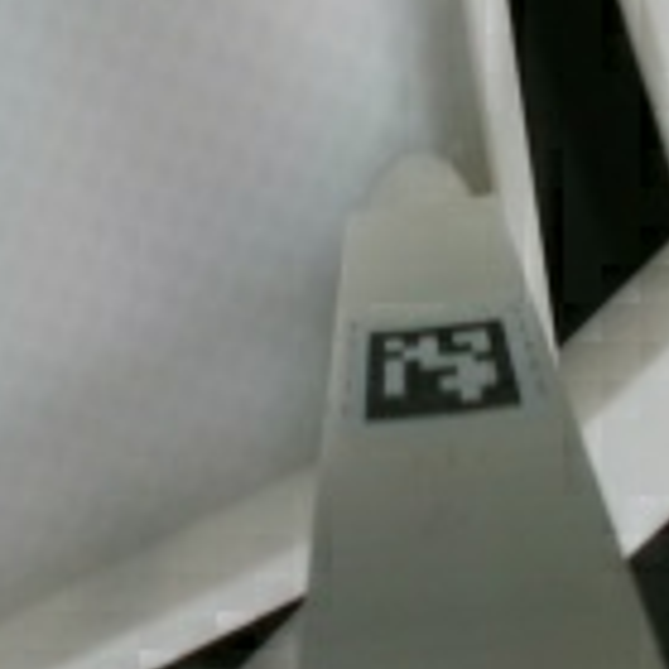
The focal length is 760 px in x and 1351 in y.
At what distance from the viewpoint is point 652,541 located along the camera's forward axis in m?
0.188

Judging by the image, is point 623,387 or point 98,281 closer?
point 623,387

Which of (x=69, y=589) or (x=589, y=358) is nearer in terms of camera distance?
(x=589, y=358)

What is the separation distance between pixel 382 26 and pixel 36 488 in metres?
0.113

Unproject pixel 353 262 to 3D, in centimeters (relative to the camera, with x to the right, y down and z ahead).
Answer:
(0.3, -0.7, 12.7)

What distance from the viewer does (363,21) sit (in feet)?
0.573

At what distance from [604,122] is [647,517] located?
0.051 m

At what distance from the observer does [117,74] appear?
7.28 inches

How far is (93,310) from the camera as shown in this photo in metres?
0.196

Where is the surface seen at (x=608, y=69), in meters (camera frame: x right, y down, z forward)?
(0.062, -0.034, 0.167)

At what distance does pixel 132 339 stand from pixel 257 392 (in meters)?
0.032

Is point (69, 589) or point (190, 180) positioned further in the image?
point (69, 589)

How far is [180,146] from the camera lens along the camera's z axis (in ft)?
0.610

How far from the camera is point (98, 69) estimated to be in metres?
0.185

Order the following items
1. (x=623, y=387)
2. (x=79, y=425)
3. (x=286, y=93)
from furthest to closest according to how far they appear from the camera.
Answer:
(x=79, y=425) > (x=286, y=93) > (x=623, y=387)

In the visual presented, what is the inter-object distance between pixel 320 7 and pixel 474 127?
39mm

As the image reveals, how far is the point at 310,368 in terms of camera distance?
0.192 m

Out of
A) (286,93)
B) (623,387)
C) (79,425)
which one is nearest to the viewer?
(623,387)

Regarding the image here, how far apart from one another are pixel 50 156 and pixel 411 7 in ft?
0.290

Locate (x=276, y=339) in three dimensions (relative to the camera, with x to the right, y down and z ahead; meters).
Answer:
(-0.014, 0.001, 0.191)

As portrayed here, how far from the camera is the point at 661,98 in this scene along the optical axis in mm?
145

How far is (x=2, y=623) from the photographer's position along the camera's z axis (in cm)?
21.6

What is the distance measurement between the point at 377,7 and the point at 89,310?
83 mm
